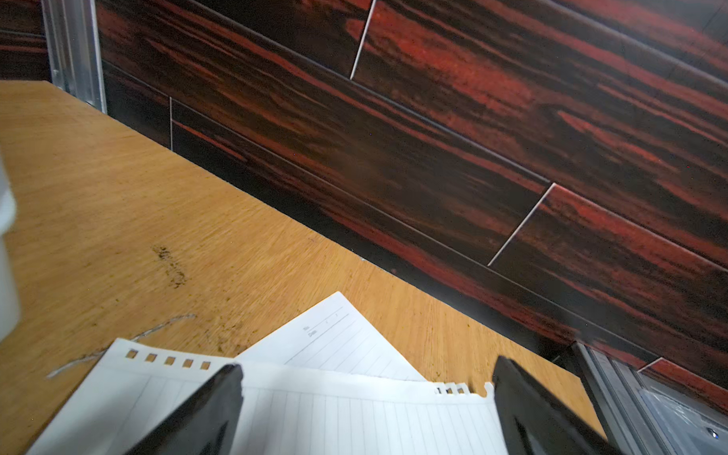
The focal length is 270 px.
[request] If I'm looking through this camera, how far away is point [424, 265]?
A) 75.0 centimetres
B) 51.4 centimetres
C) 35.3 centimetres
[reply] C) 35.3 centimetres
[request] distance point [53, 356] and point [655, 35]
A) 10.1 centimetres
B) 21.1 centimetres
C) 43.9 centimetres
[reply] C) 43.9 centimetres
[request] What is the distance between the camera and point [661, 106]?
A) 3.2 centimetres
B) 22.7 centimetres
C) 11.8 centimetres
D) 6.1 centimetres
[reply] B) 22.7 centimetres
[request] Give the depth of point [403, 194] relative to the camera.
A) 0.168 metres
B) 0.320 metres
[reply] B) 0.320 metres
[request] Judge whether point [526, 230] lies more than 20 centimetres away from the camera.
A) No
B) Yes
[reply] B) Yes
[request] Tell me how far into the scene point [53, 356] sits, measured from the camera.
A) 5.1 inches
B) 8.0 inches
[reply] A) 5.1 inches
